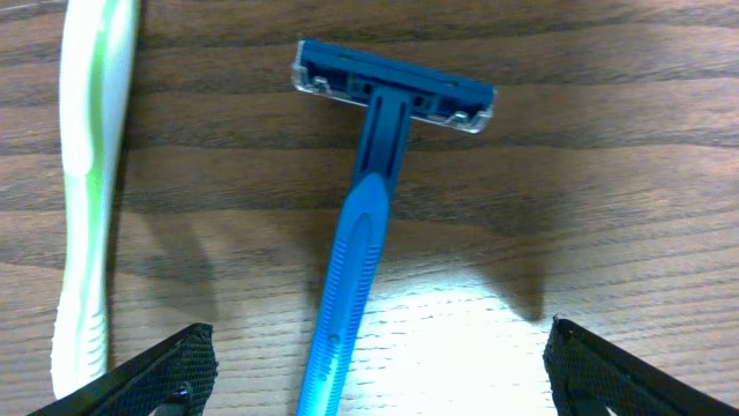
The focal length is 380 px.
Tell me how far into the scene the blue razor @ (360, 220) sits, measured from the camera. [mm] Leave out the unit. 76
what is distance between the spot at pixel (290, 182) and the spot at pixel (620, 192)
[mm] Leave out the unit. 81
